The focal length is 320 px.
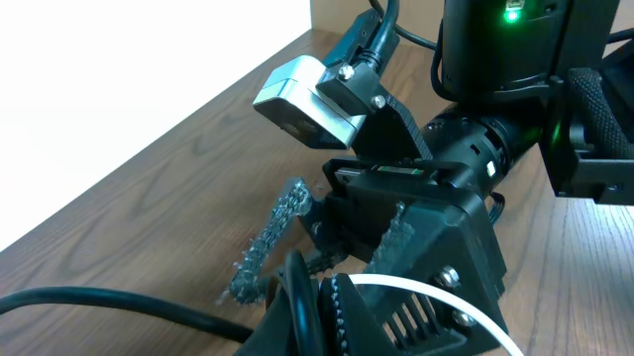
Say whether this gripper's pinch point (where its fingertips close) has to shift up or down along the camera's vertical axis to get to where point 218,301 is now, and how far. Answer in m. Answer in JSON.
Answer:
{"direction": "down", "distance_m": 0.101}

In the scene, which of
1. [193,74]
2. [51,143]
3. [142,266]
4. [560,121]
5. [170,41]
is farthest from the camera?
[193,74]

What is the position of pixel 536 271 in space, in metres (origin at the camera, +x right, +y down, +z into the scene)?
(0.250, 0.107, 0.367)

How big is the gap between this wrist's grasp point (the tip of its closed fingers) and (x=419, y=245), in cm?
3.9

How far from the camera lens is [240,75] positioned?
706 millimetres

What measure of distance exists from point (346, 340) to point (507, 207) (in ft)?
1.476

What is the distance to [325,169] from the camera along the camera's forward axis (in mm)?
205

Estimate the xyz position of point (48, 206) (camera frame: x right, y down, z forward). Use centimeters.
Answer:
(-36.9, 3.8, 43.4)

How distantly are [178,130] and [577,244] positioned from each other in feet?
2.039

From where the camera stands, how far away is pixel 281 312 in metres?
0.070

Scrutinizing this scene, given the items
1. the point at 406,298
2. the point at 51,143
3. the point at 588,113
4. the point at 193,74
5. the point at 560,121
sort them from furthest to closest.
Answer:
the point at 193,74 → the point at 51,143 → the point at 560,121 → the point at 588,113 → the point at 406,298

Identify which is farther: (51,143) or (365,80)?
(51,143)

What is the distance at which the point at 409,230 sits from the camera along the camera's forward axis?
0.114 metres

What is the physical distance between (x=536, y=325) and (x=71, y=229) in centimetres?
56.4

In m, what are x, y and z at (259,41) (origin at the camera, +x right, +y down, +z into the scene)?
(-0.136, -0.311, 0.725)

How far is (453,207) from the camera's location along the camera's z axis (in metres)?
0.112

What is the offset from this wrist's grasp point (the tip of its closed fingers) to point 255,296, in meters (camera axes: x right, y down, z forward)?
(-0.035, 0.033, 0.087)

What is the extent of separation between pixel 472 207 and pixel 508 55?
3.48 inches

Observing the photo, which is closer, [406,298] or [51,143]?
[406,298]

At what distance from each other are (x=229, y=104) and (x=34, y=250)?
378mm

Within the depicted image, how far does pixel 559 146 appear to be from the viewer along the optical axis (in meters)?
0.181

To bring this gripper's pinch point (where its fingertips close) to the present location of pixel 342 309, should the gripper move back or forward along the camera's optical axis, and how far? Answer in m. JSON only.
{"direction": "back", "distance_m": 0.023}

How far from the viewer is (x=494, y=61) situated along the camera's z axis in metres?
0.156

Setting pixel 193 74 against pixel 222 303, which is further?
pixel 193 74

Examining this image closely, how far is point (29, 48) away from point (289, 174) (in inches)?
13.59

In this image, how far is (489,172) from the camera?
0.168 metres

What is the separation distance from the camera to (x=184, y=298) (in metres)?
0.352
